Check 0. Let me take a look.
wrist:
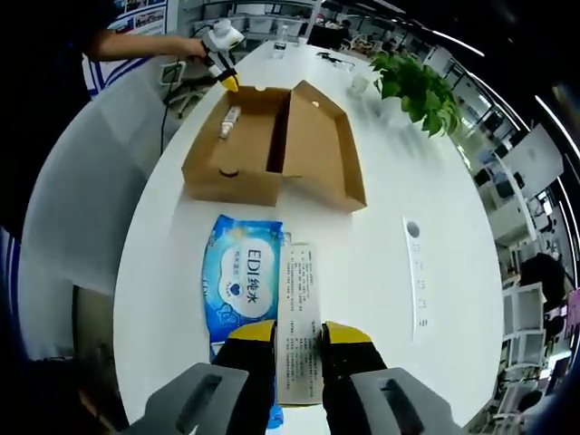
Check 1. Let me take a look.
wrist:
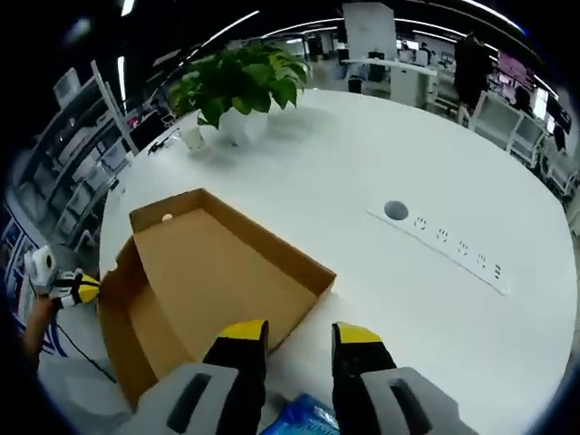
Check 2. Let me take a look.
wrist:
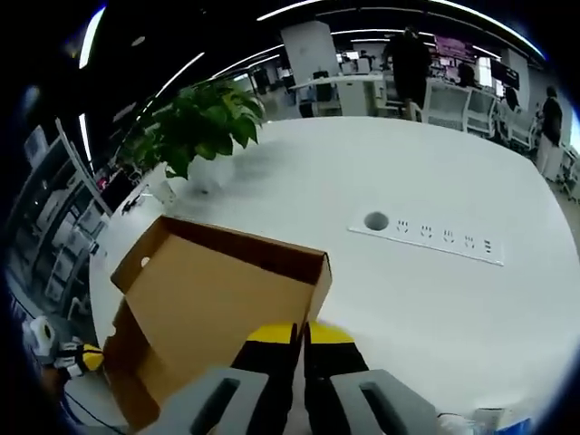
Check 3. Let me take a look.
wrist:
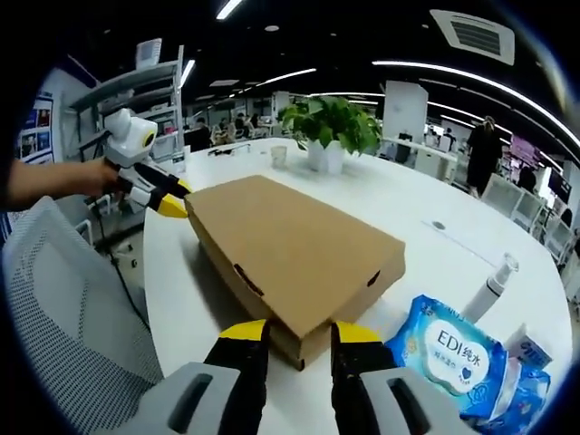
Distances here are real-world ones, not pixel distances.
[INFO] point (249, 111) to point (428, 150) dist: 571.8 centimeters
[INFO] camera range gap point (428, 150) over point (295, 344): 217.8 centimeters
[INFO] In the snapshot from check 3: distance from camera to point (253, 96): 529.0 centimeters
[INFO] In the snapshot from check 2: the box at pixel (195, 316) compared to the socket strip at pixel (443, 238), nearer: the box
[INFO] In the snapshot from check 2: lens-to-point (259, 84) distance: 433.3 centimeters
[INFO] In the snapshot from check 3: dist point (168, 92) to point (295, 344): 381.3 centimeters
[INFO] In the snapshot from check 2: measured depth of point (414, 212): 29.1 centimeters
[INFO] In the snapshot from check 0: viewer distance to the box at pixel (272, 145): 38.8 centimeters
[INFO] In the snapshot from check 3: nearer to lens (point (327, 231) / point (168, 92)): point (327, 231)
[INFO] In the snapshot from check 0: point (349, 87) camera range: 64.5 centimeters
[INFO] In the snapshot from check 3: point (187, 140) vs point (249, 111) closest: point (187, 140)
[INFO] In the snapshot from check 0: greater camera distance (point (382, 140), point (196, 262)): point (382, 140)
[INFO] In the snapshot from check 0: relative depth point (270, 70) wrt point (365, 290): 27.5 centimeters
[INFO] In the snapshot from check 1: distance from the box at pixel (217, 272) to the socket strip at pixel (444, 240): 32.4 centimeters
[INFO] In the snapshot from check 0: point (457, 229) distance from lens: 44.3 centimeters
